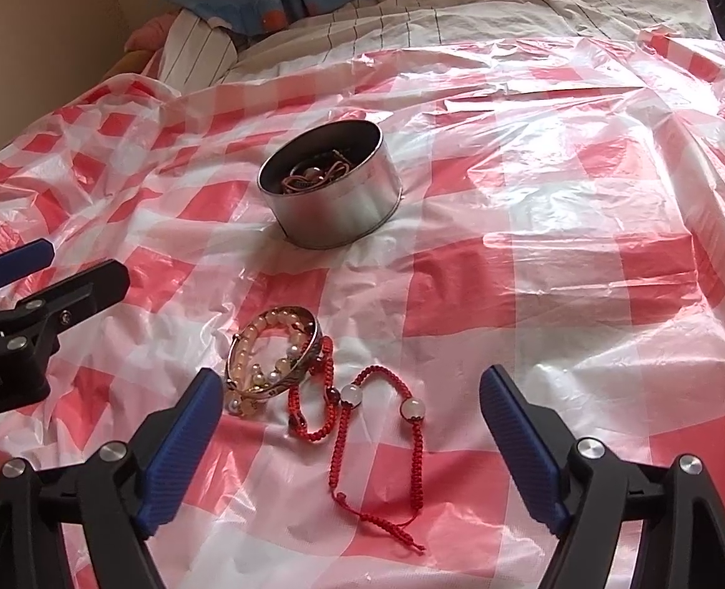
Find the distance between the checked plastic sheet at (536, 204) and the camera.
205 mm
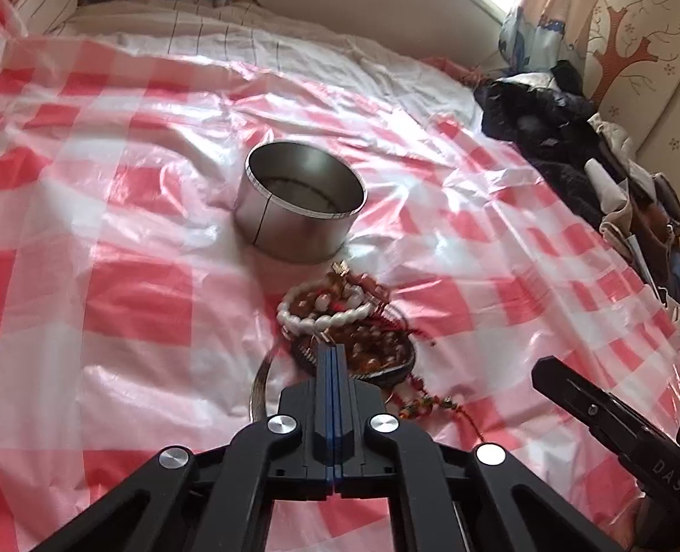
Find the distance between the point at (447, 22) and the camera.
982 mm
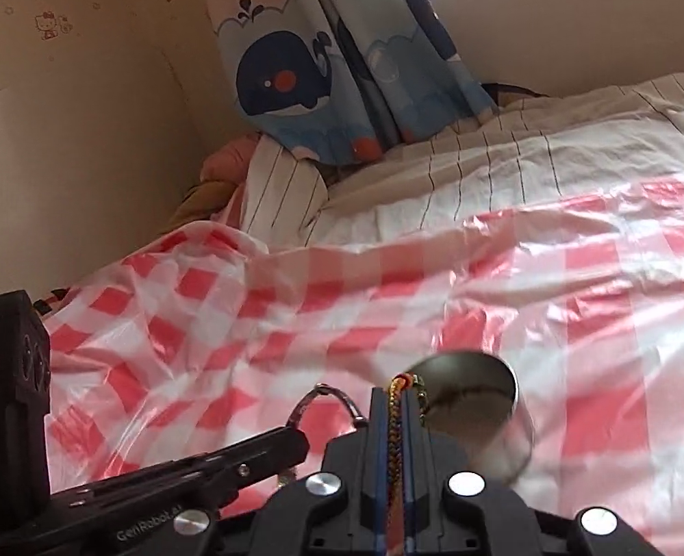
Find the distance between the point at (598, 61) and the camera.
740 mm
